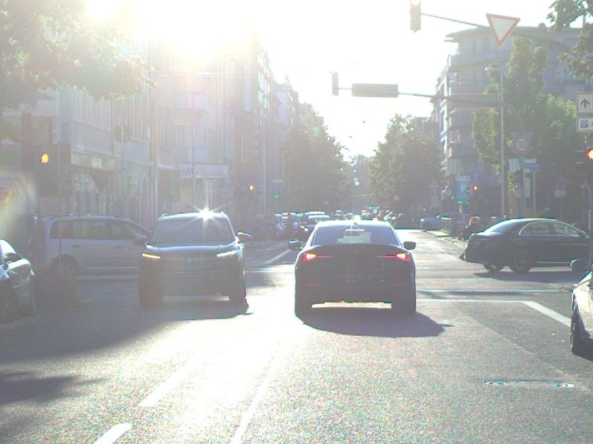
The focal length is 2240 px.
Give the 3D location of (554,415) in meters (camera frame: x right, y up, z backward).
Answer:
(1.88, -1.41, -16.36)

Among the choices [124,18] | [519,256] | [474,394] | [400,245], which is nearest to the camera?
[474,394]

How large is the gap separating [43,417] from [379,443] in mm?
3087

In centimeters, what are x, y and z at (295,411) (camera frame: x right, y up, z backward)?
(0, -137, -1633)

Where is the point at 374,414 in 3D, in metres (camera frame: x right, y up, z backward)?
(0.57, -1.38, -16.11)

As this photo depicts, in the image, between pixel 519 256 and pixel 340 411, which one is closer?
pixel 340 411

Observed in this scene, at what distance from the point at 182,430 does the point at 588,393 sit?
4726mm

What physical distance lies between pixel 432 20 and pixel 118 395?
32580mm

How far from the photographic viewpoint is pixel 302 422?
1542 cm

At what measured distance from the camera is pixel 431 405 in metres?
17.0

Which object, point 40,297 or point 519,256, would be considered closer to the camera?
point 40,297

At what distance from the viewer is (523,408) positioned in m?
16.9

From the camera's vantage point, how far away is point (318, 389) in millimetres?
18109

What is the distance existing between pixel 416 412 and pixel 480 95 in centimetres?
6192

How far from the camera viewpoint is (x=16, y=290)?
33.7 m

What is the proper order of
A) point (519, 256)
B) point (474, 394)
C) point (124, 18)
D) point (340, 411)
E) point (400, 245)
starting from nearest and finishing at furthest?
point (340, 411) < point (474, 394) < point (400, 245) < point (124, 18) < point (519, 256)

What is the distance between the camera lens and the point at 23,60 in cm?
4006

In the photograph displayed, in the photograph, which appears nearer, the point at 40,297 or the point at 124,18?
the point at 40,297

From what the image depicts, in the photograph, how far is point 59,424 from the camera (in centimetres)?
1555

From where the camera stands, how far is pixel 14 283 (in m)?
33.8

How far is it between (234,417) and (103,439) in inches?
59.8

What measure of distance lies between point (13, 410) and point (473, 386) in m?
4.19

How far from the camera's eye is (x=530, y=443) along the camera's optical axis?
14284 mm
